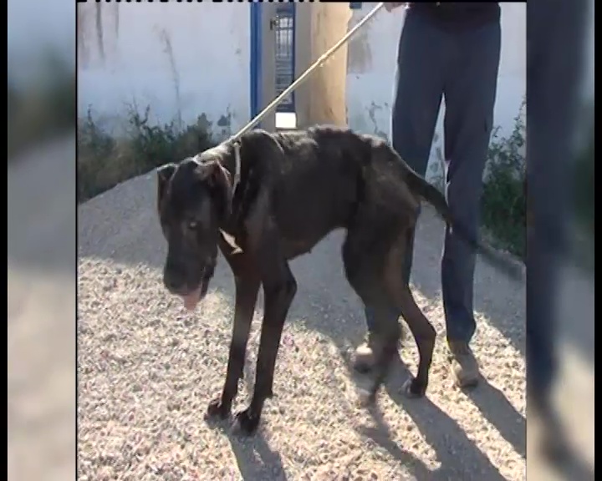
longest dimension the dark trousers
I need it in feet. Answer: ~3.1 feet.
